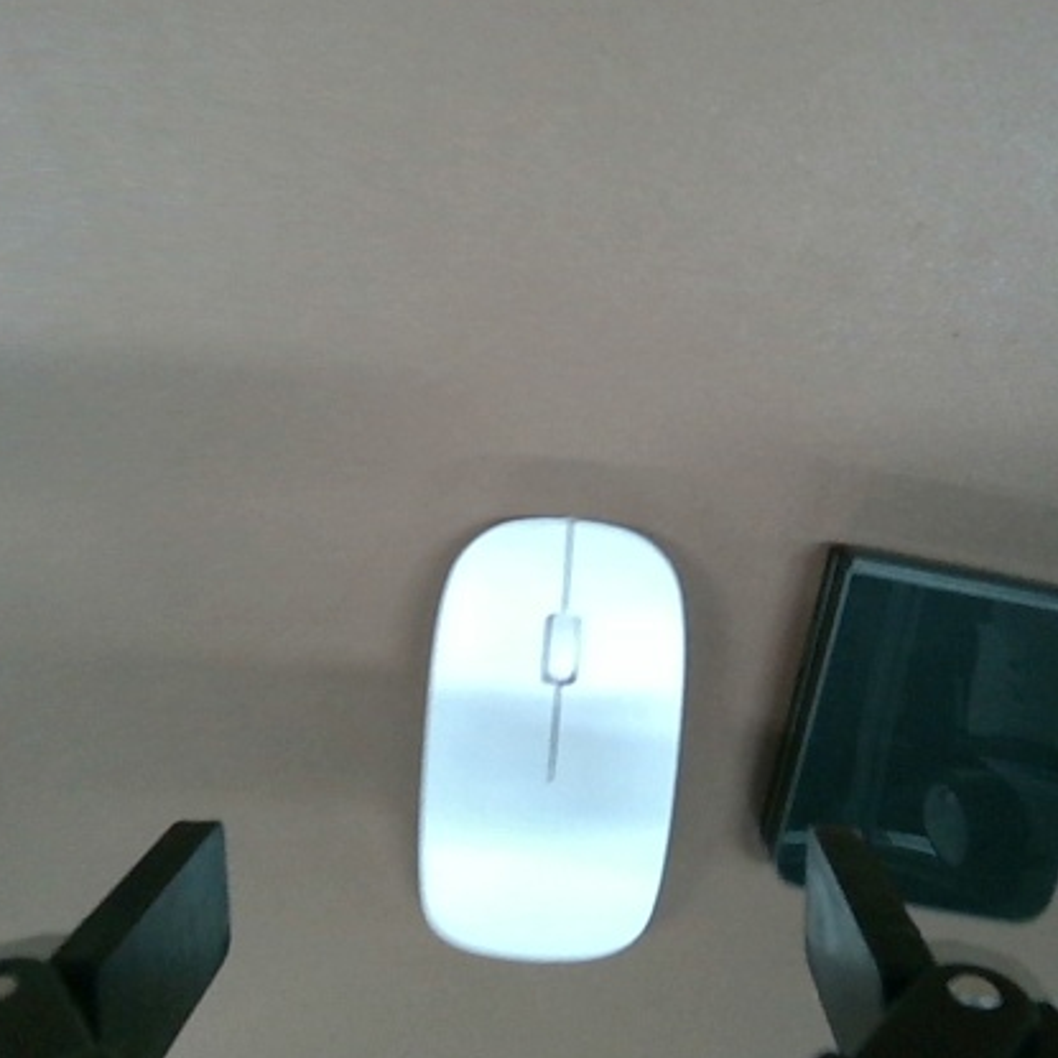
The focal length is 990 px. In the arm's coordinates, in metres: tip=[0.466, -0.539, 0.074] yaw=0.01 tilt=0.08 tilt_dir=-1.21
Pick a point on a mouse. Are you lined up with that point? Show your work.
Mouse: pixel (551, 740)
Spot straight below the gripper: (525, 749)
Gap right in the picture ≈ 0.006 m
Gap up in the picture ≈ 0.002 m
Picture right, in the arm's axes = (cos(yaw), sin(yaw)) = (cos(0.01), sin(0.01)) = (1.000, 0.010)
Picture up, in the arm's axes = (-sin(yaw), cos(yaw)) = (-0.010, 1.000)
Move = gap right × picture right + gap up × picture up = 0.006 × (1.000, 0.010) + 0.002 × (-0.010, 1.000) = (0.006, 0.002) m
Target = tip + move = (0.466, -0.539) + (0.006, 0.002) = (0.472, -0.537) m
Distance to move = √(0.006² + 0.002²) = 0.006 m
Lined up (within 0.02 m)? 0.006 < 0.02, so yes
